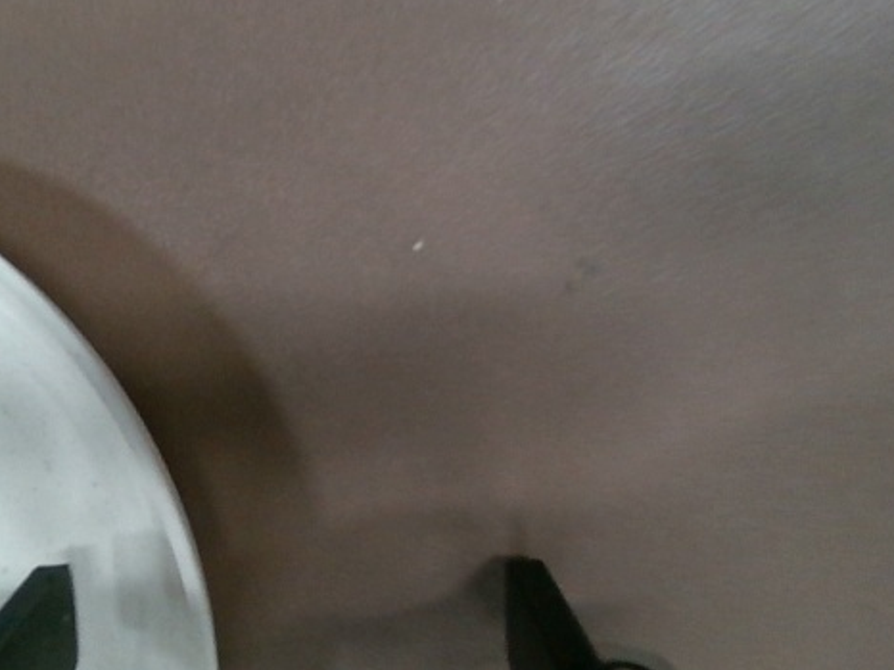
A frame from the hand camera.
distance camera to the plate @ (x=12, y=421)	15.4 cm
